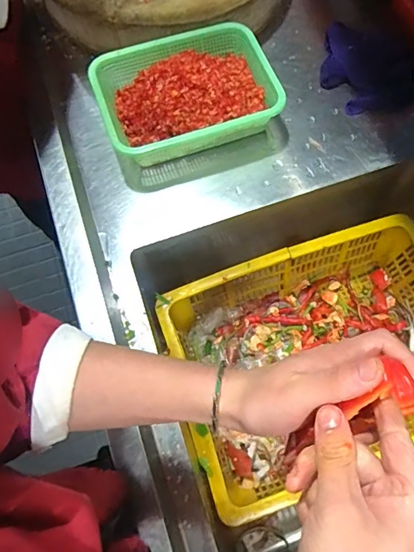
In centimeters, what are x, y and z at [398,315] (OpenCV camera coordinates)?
(37.6, 7.7, 82.5)

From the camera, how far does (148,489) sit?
0.563m

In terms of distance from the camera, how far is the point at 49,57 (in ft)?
2.748

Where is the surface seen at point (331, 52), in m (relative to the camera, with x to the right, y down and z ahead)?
(0.230, -0.408, 0.771)

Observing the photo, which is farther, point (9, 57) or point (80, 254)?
point (9, 57)

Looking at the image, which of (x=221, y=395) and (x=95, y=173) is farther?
(x=95, y=173)

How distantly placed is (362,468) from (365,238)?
60.0 cm

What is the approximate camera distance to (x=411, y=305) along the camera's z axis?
81.7cm

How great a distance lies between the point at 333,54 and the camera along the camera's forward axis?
2.521ft

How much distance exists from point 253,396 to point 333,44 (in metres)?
0.728

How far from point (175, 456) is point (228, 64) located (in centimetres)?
59.5

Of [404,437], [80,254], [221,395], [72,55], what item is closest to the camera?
[404,437]

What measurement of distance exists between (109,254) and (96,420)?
361 mm

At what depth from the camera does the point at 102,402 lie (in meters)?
0.339

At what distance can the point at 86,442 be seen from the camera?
703 millimetres

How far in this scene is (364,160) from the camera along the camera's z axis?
2.273 ft

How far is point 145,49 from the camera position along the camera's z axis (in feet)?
2.361

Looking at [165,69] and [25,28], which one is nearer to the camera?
[165,69]

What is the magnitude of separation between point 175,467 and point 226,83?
0.562m

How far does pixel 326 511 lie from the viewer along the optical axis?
0.738ft

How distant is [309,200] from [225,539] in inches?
22.82

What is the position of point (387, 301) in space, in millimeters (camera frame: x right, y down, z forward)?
(358, 51, 837)

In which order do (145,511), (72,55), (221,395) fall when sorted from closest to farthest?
(221,395) < (145,511) < (72,55)
